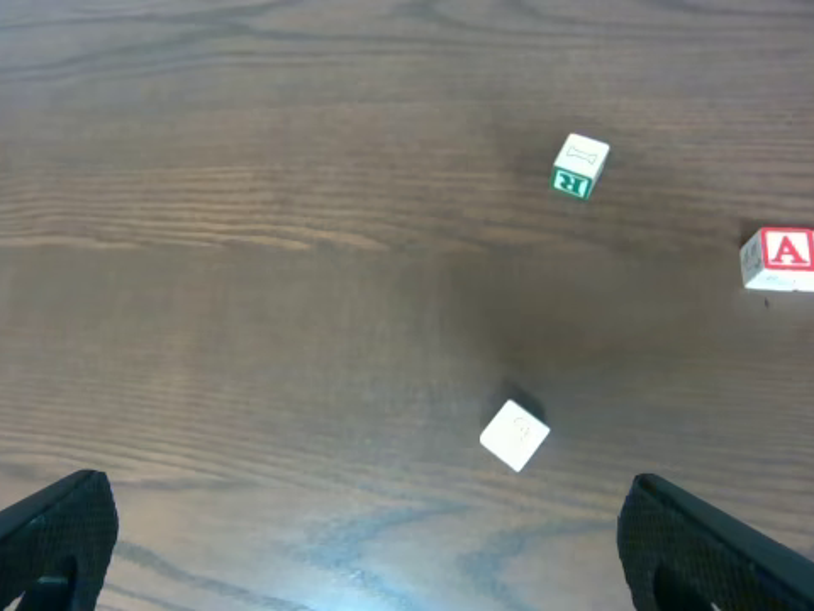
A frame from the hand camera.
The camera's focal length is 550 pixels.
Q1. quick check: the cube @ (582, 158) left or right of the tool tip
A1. I'm going with right.

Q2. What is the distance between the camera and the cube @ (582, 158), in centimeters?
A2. Looks like 38.6 cm.

